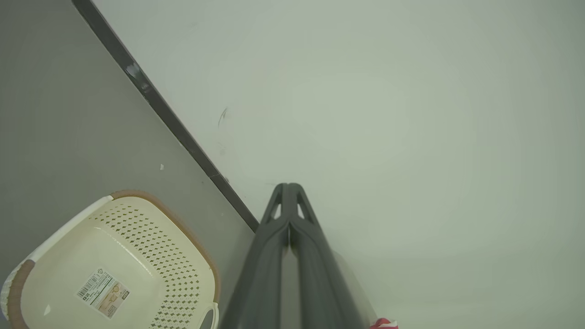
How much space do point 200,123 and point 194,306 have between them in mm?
445

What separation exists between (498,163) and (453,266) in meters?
0.465

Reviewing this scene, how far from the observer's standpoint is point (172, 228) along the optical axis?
1.349ft

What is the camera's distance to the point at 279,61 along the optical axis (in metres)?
0.474

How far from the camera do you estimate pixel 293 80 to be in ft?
1.623

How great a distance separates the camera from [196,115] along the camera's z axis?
593 millimetres

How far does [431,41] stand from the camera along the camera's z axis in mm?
404

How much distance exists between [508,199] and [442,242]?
237 millimetres

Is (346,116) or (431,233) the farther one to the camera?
(431,233)

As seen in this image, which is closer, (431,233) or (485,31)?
(485,31)

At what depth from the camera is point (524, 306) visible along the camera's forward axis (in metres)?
0.864

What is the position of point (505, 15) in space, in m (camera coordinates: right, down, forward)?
(0.364, -0.276, 0.354)

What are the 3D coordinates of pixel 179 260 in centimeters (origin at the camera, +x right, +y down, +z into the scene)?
(-24.0, 17.8, 45.7)

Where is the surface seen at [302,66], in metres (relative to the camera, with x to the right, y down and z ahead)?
(0.017, -0.233, 0.474)

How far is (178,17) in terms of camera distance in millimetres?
449

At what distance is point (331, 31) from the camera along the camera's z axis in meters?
0.425

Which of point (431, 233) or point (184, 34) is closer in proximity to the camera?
point (184, 34)

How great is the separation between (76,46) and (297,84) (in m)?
0.489

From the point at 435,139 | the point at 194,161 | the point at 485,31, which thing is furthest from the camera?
the point at 194,161

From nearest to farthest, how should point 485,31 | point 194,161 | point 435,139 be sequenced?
1. point 485,31
2. point 435,139
3. point 194,161

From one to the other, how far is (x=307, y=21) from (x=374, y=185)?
0.442 m

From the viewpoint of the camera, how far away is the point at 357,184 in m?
0.646

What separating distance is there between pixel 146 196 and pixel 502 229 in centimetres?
92.6
